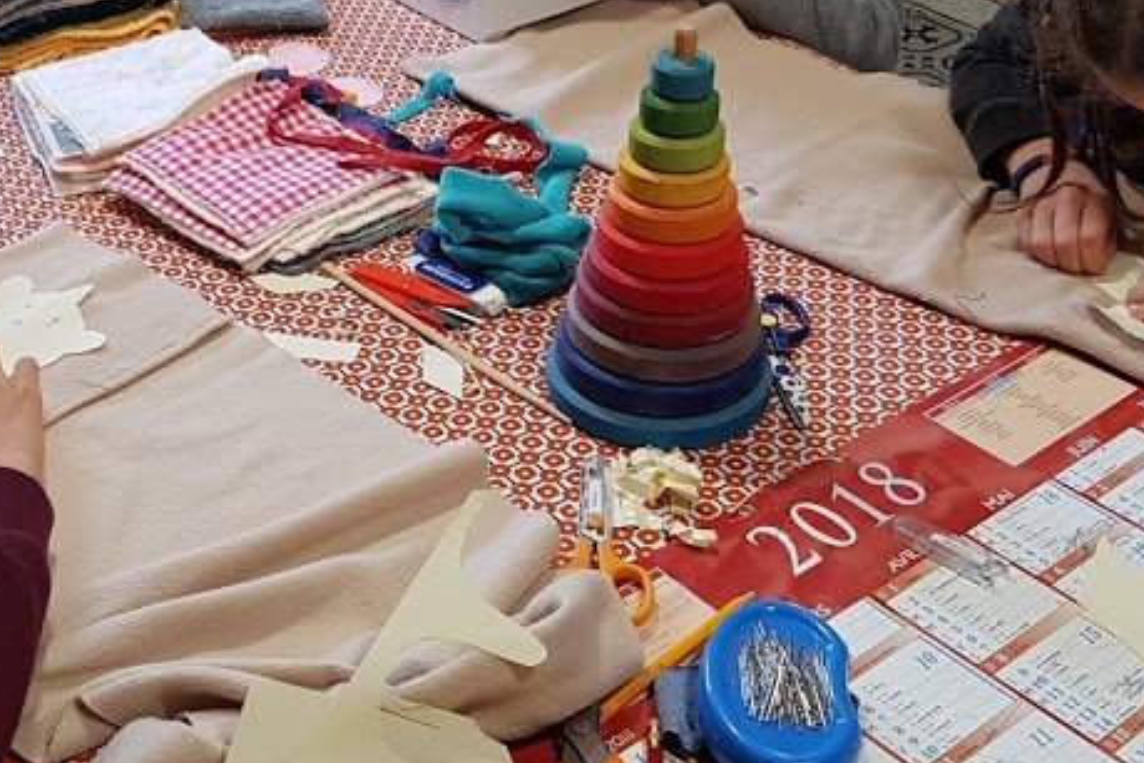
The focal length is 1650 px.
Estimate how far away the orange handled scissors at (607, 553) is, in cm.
106.9
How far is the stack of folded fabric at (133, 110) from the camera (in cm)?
159.9
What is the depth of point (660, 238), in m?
1.15
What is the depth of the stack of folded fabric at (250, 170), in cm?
144.4
